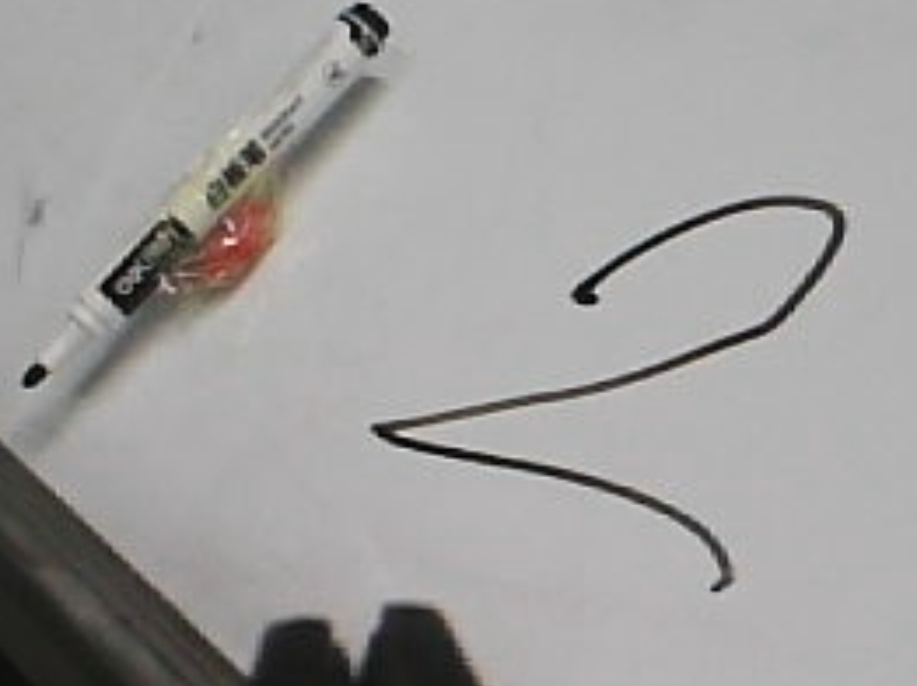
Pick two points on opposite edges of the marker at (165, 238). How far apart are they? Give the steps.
Physical size ≈ 13.6 cm
Opposite edges: (25, 385), (379, 17)
Size in pixels = √((379 − 25)² + (385 − 17)²) = 511 px
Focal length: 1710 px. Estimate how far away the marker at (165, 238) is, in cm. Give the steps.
Depth = focal length × physical size / size in pixels = 1710 × 13.6 / 511 = 45.5 cm
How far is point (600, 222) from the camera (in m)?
0.42
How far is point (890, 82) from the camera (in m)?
0.40
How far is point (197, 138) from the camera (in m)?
0.51
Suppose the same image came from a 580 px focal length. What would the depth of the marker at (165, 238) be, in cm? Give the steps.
Depth = focal length × physical size / size in pixels = 580 × 13.6 / 511 = 15.4 cm
